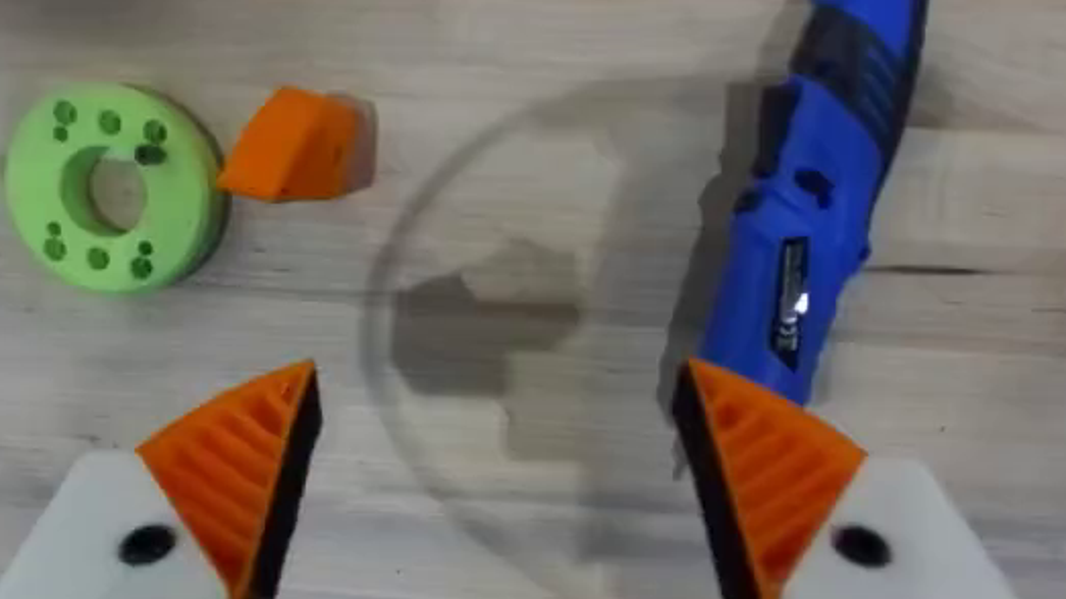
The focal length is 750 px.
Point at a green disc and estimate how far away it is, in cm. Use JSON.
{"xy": [98, 123], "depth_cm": 30.8}
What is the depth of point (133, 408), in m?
0.356
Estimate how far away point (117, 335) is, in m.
0.349
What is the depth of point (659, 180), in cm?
32.1
